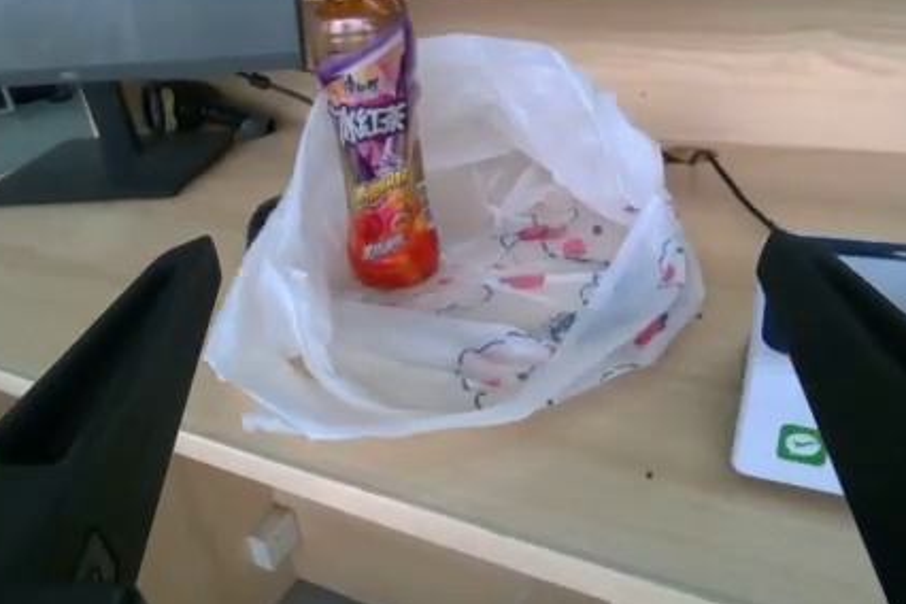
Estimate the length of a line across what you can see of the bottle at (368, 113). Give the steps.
Physical size ~ 4.9 cm
Opposite edges: (335, 117), (413, 108)
Size in pixels = sqrt((413 - 335)**2 + (117 - 108)**2) = 79 px
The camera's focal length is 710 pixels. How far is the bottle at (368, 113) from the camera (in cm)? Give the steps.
Distance = focal length * physical size / size in pixels = 710 * 4.9 / 79 = 44.0 cm
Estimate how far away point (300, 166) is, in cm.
47.0
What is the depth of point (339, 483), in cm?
33.0
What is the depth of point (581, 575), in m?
0.286
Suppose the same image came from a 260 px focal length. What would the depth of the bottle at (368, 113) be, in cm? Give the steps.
Distance = focal length * physical size / size in pixels = 260 * 4.9 / 79 = 16.1 cm
